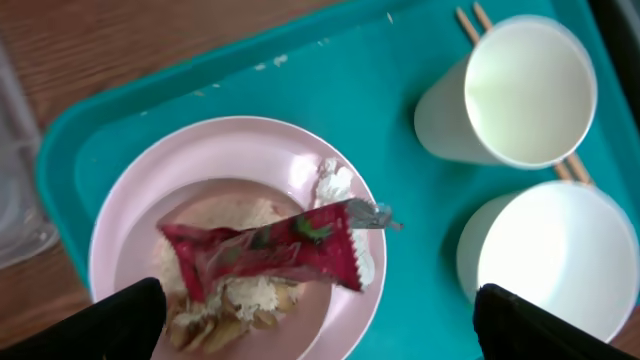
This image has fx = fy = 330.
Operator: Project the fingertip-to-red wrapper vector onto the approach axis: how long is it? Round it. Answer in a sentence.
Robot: Along the gripper's pointing direction, the red wrapper lies ahead of the fingertips by 3 cm.
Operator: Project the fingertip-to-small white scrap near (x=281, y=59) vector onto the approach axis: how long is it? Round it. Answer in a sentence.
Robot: Along the gripper's pointing direction, the small white scrap near (x=281, y=59) lies ahead of the fingertips by 18 cm.
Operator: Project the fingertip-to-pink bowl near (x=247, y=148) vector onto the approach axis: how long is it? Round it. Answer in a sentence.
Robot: Along the gripper's pointing direction, the pink bowl near (x=247, y=148) lies ahead of the fingertips by 13 cm.
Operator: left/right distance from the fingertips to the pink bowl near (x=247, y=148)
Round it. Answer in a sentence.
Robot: Measured left/right from the fingertips, the pink bowl near (x=247, y=148) sits 5 cm left.
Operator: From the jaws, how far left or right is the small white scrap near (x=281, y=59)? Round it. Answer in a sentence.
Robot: For the fingers to line up with the small white scrap near (x=281, y=59), the hand should shift 3 cm left.
